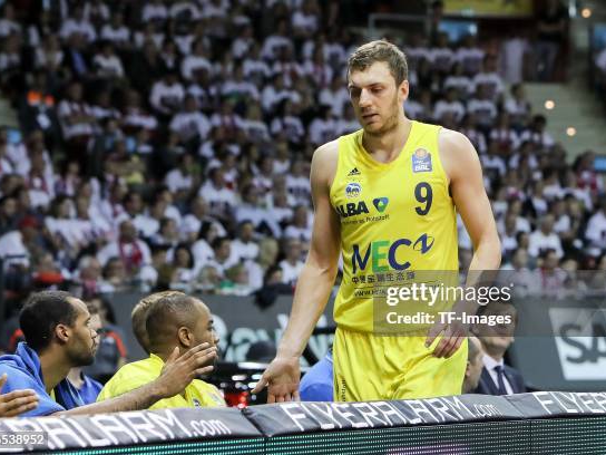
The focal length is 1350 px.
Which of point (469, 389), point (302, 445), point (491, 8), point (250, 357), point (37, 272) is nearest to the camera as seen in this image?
point (302, 445)

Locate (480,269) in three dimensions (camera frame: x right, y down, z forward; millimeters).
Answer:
(756, 178, 5757)

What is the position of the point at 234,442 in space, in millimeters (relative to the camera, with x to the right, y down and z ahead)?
(-218, 683, 4318)

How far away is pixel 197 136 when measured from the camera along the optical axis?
68.1ft

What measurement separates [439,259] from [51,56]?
50.9 ft

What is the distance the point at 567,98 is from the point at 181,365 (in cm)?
2277

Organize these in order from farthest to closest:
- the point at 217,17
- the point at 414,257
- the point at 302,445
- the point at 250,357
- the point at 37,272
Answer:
the point at 217,17, the point at 37,272, the point at 250,357, the point at 414,257, the point at 302,445

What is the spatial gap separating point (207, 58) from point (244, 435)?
18.4 metres

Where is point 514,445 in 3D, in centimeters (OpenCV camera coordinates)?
(79, 81, 504)

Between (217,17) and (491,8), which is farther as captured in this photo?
(491,8)

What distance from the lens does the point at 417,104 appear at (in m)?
23.5

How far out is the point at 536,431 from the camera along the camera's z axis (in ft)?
16.8

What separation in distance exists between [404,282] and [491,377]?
3.39 m

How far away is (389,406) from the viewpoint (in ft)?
16.0

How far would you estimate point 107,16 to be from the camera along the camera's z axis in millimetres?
22131

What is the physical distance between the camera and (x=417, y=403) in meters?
4.97

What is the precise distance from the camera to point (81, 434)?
13.3 feet

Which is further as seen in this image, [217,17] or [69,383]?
[217,17]

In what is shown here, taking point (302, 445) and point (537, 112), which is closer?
point (302, 445)

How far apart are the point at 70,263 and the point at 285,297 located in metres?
3.26

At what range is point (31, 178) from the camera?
17617mm

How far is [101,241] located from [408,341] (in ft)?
36.5

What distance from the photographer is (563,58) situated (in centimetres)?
2758
